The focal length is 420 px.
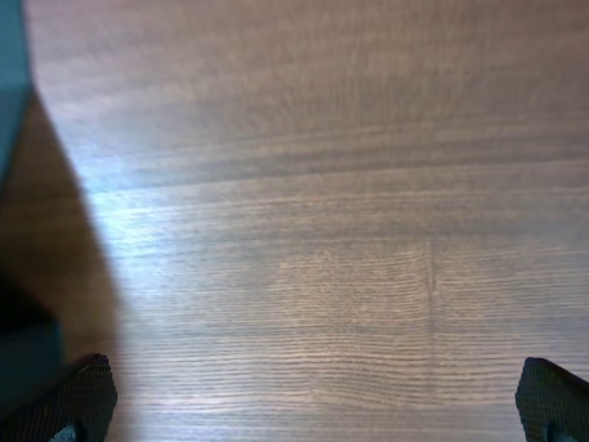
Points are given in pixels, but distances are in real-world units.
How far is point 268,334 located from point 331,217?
86mm

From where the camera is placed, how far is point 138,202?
284mm

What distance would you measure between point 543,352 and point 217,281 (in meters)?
0.20

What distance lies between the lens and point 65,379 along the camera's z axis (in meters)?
0.08

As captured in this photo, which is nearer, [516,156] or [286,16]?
[516,156]

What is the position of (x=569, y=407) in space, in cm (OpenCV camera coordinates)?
(5.1, 3.4, 7.3)

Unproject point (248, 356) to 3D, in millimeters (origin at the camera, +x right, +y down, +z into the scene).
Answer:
(-30, 88, 272)

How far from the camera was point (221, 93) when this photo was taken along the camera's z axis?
271 mm

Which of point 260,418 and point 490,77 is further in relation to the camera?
point 260,418

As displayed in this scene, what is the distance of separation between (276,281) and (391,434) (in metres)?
0.12

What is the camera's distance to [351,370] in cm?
25.9

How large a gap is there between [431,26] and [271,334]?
213 mm

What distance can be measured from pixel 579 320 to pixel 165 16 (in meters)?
0.32

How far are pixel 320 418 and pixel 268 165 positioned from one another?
164 millimetres

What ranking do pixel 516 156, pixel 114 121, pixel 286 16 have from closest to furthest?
1. pixel 516 156
2. pixel 286 16
3. pixel 114 121

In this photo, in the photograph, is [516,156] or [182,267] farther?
[182,267]

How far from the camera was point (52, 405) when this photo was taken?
7.6 centimetres

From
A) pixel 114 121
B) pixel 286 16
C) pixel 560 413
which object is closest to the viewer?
pixel 560 413

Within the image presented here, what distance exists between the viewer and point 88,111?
290 millimetres

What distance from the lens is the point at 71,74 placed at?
291 mm

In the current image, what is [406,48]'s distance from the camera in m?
0.25

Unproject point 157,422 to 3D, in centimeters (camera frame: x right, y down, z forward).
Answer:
(-9.2, 13.6, 28.7)

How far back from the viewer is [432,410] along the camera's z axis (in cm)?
25.0
